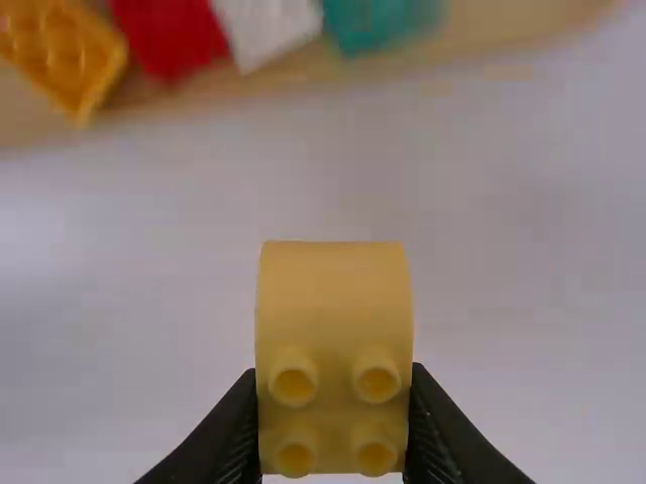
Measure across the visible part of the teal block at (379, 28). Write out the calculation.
Real size ≈ 4.3 cm
Edge pixels: (326, 28), (432, 28)
Size in the image = 432 - 326 = 106 px
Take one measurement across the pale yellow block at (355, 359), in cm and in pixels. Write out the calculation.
Real size ≈ 3.0 cm
Edge pixels: (256, 359), (411, 359)
Size in the image = 411 - 256 = 155 px
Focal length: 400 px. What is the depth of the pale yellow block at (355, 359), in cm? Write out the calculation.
Distance from the camera = focal length × real size / size in the image = 400 × 3.0 / 155 = 7.7 cm
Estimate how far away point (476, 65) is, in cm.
16.0
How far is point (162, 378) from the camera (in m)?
0.19
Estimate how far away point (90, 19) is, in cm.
14.3
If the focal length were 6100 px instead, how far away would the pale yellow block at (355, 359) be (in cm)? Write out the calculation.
Distance from the camera = focal length × real size / size in the image = 6100 × 3.0 / 155 = 118.1 cm
